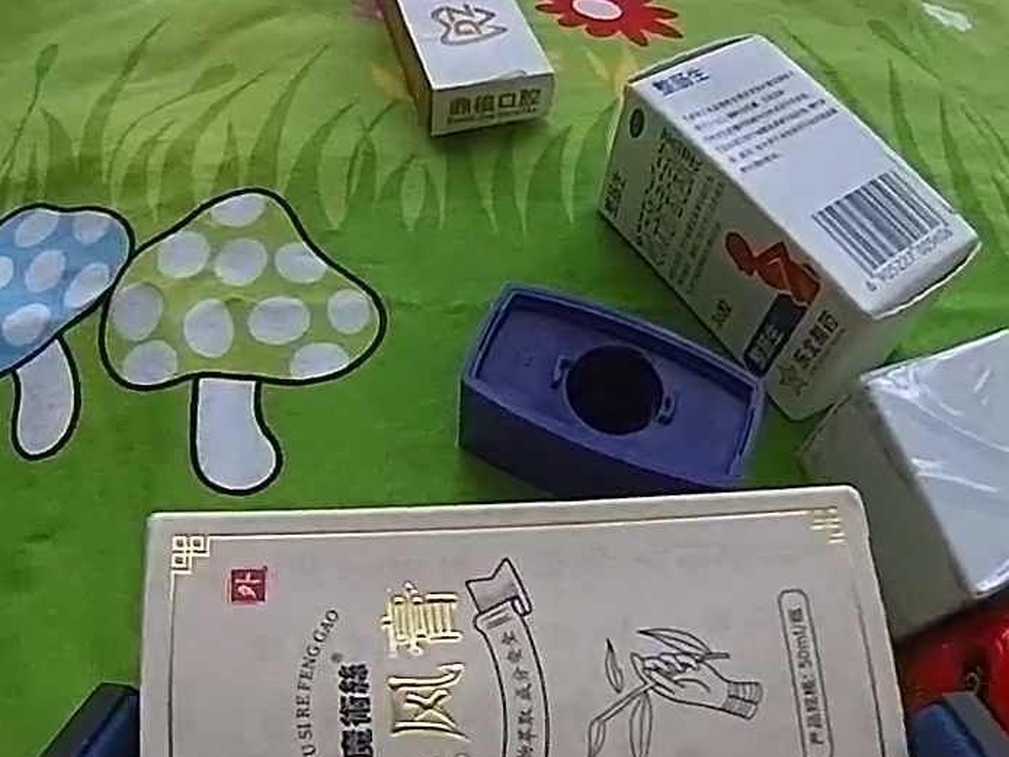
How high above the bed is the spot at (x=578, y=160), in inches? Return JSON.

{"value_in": 0.0}

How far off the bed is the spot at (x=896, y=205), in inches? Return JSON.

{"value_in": 1.5}

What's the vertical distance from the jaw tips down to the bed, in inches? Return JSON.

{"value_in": 0.8}

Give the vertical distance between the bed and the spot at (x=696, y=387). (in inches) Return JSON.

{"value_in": 0.9}

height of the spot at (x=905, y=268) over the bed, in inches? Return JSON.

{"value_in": 1.5}

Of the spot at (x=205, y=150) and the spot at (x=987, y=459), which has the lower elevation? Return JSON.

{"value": "spot at (x=205, y=150)"}

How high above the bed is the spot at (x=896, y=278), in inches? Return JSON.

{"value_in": 1.5}

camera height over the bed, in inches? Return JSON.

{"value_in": 6.0}

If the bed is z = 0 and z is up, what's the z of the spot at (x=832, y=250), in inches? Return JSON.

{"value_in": 1.5}

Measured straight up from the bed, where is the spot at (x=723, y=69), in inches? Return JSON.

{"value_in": 1.5}

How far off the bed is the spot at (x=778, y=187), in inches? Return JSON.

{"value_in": 1.5}

